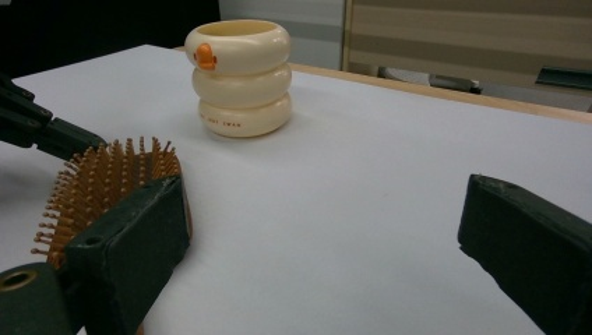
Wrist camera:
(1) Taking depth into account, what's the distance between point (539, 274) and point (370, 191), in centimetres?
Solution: Roughly 17 centimetres in a straight line.
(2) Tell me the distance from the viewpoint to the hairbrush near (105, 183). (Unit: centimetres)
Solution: Looks like 21 centimetres.
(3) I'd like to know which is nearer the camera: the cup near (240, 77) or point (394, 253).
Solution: Point (394, 253) is closer to the camera.
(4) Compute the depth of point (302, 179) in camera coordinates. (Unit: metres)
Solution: Roughly 0.26 metres from the viewpoint.
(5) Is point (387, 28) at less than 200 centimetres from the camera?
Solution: yes
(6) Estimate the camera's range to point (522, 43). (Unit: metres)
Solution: Its depth is about 1.13 metres.
